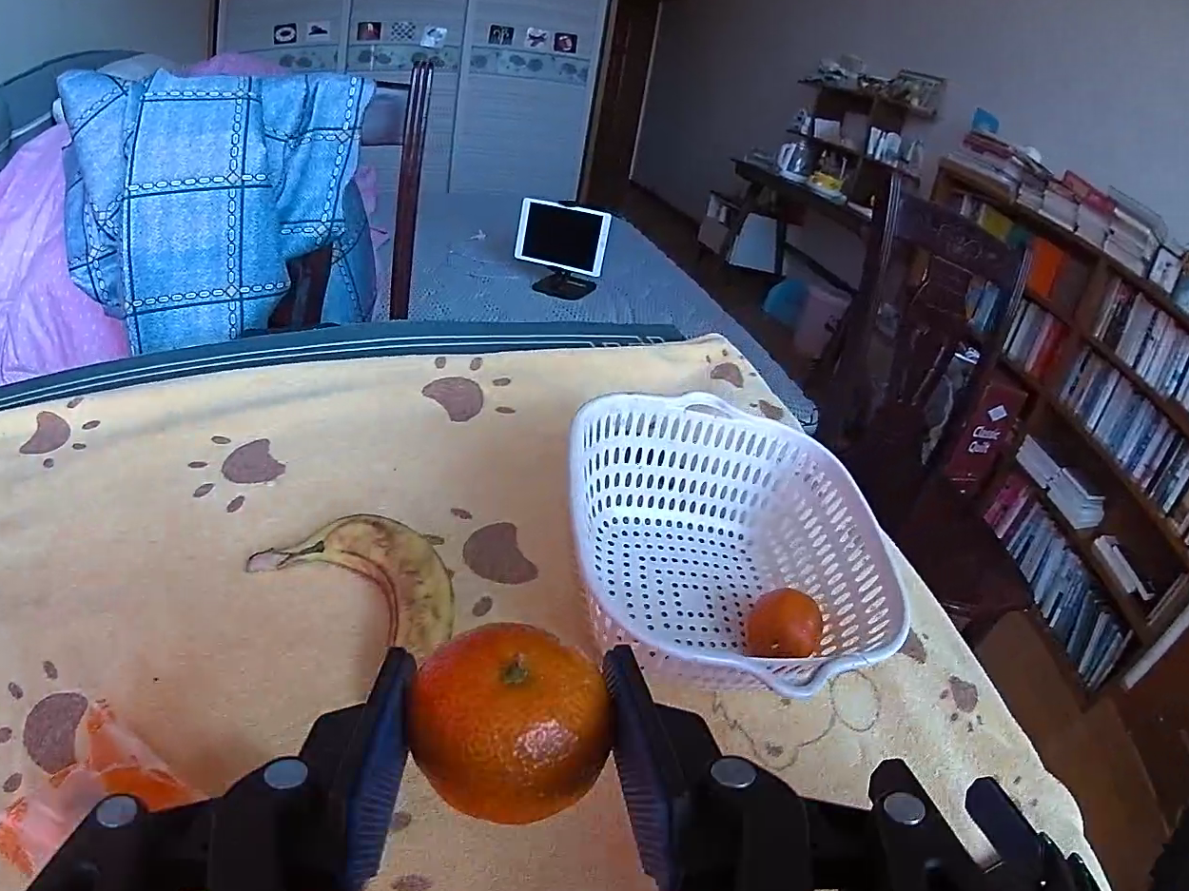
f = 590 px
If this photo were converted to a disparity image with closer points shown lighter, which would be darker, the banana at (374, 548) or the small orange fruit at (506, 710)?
the banana
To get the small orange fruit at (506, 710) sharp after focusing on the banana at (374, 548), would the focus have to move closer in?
yes
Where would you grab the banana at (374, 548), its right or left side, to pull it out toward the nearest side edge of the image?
left
